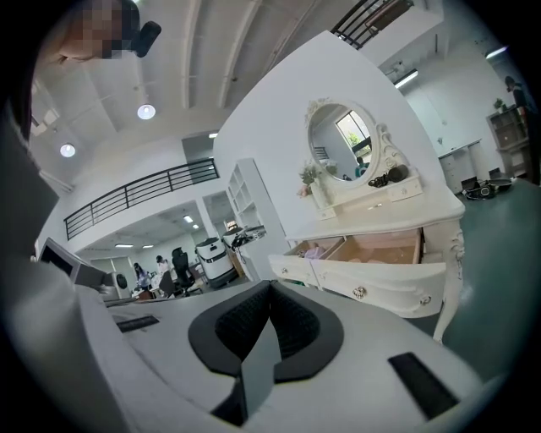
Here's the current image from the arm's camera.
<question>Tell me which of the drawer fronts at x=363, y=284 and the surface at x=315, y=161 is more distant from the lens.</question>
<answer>the surface at x=315, y=161</answer>
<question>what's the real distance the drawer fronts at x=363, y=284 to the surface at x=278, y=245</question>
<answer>1.47 metres</answer>
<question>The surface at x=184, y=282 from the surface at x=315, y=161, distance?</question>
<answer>2.96 metres</answer>
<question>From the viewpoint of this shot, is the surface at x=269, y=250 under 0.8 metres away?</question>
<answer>no</answer>
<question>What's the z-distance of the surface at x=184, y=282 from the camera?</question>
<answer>2.08 metres</answer>
